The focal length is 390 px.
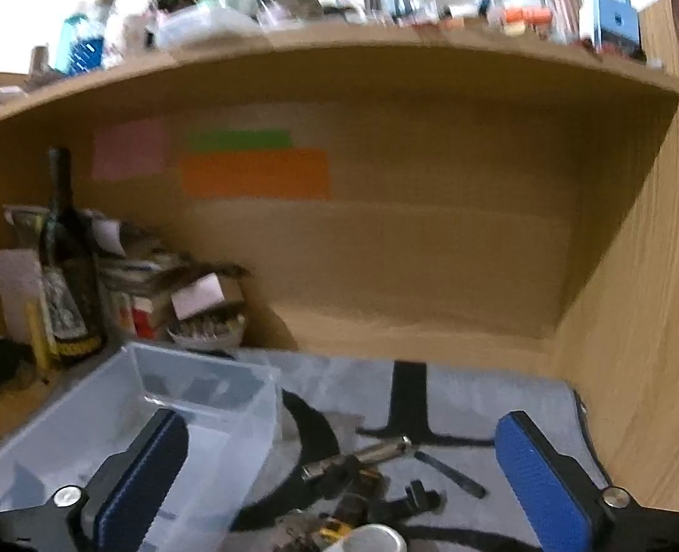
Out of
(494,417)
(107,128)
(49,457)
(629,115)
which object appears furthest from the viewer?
(107,128)

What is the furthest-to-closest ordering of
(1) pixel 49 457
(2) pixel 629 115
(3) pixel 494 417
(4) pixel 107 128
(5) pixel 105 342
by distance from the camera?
(4) pixel 107 128 → (5) pixel 105 342 → (3) pixel 494 417 → (2) pixel 629 115 → (1) pixel 49 457

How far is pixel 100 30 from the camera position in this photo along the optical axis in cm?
29.3

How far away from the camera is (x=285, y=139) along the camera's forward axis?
470 mm

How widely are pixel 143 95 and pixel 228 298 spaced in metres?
0.270

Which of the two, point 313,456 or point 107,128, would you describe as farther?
point 107,128

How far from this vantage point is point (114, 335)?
439 millimetres

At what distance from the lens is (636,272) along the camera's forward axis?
0.275m

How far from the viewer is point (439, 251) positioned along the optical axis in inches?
18.75

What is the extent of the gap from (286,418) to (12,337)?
455mm

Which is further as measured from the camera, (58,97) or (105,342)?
(105,342)

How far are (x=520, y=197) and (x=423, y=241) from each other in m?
0.137

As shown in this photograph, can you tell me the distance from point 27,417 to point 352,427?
1.245 ft

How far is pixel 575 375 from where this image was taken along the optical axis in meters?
0.383

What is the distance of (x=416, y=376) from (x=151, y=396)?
301mm

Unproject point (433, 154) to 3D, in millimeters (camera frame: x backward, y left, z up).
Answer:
(-445, -112, 148)

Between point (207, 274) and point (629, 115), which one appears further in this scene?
point (207, 274)

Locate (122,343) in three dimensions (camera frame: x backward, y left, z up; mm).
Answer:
(-436, 278, -81)

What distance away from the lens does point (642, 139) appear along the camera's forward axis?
10.12 inches

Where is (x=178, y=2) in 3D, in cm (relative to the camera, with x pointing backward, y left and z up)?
(-39.0, 21.1, 37.0)

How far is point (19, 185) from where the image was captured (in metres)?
0.432

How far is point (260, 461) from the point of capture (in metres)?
0.301

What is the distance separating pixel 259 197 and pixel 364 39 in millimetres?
300
